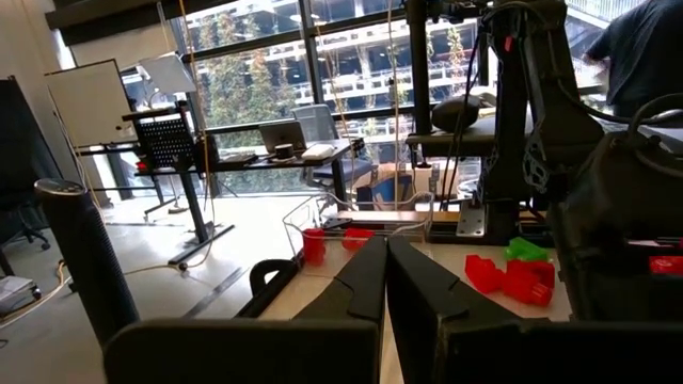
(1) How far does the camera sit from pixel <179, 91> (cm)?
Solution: 342.7 centimetres
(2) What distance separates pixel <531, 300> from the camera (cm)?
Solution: 46.9 centimetres
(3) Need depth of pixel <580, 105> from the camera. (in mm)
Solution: 362 millimetres
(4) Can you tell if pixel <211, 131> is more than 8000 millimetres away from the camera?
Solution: No
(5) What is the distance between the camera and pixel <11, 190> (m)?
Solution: 3.349 metres
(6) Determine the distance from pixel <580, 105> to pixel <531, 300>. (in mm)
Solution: 262 millimetres
